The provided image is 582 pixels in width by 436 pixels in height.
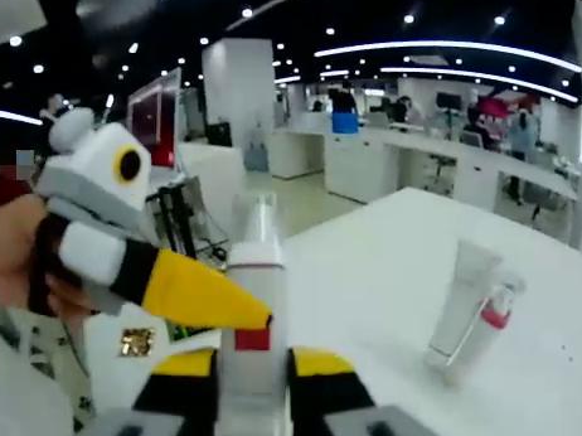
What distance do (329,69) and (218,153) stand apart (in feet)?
15.024

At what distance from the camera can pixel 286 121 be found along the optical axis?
3.882m

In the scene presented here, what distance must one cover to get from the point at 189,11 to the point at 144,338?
4170mm

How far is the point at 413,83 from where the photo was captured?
514.9 centimetres

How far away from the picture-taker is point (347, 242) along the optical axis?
2.048 feet

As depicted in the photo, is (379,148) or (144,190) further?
(379,148)

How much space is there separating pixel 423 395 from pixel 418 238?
44.0 centimetres

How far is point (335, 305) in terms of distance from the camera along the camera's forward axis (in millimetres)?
428

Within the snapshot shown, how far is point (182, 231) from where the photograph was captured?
773 millimetres

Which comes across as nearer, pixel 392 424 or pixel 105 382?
pixel 392 424

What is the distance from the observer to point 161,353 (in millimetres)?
322

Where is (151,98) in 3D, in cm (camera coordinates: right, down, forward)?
(-33.4, -30.5, 54.3)

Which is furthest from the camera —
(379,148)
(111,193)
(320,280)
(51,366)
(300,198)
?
(300,198)

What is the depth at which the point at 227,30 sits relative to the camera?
3648 mm

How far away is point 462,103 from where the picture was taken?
407.6 centimetres

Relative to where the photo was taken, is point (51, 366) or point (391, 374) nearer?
point (391, 374)

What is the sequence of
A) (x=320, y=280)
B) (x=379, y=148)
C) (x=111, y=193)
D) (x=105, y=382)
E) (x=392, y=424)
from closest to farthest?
(x=392, y=424), (x=111, y=193), (x=105, y=382), (x=320, y=280), (x=379, y=148)

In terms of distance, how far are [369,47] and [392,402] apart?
5.691 m

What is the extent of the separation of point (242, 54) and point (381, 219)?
445.6 cm

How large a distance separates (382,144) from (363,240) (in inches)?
82.43

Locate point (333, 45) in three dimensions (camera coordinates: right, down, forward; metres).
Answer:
(1.003, -3.583, 4.634)

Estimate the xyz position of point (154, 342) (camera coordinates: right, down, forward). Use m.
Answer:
(-0.210, 0.196, 0.340)

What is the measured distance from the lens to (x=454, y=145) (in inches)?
98.18
